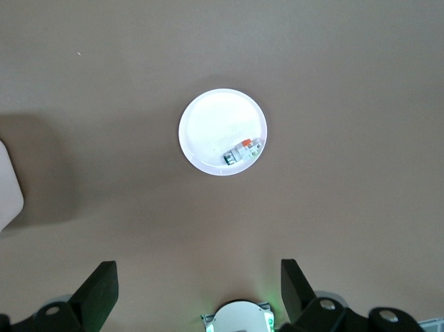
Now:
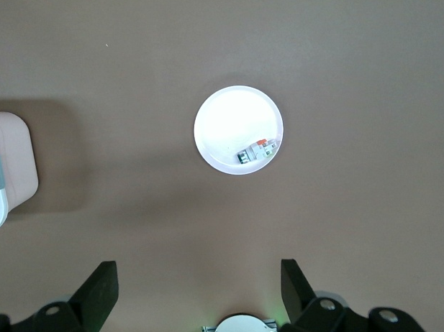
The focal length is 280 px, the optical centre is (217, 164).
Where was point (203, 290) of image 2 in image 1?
[199, 283]
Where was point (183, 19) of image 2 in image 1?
[158, 22]
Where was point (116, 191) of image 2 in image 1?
[105, 200]
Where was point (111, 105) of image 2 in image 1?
[90, 116]
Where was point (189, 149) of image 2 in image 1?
[175, 154]
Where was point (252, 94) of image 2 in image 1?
[235, 96]
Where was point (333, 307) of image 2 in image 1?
on the gripper
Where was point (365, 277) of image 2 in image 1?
[348, 257]
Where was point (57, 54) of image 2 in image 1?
[26, 65]
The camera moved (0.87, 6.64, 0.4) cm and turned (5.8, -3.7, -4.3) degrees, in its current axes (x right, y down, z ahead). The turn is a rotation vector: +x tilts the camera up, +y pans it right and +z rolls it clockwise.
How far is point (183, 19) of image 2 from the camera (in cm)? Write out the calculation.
In image 1: (158, 22)
Lens distortion: small
Without the rotation = (158, 22) rotated by (-5.8, 3.7, 4.3) degrees = (188, 54)
Disparity in y = 54 - 19 = 35 px
Pixels from centre = 54 - 164 = -110 px
Depth = (focal length × move down - pixels from centre × move ahead) / disparity = (280 × 6.64 - (-110) × 0.4) / 35 = (1859.2 - (-44)) / 35 = 1903.2 / 35 = 54.4 cm
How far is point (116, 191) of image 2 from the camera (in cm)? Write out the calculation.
In image 1: (105, 200)
Lens distortion: small
Without the rotation = (105, 200) rotated by (-5.8, 3.7, 4.3) degrees = (120, 220)
Disparity in y = 220 - 191 = 29 px
Pixels from centre = 220 - 164 = 56 px
Depth = (focal length × move down - pixels from centre × move ahead) / disparity = (280 × 6.64 - 56 × 0.4) / 29 = (1859.2 - 22.4) / 29 = 1836.8 / 29 = 63.3 cm
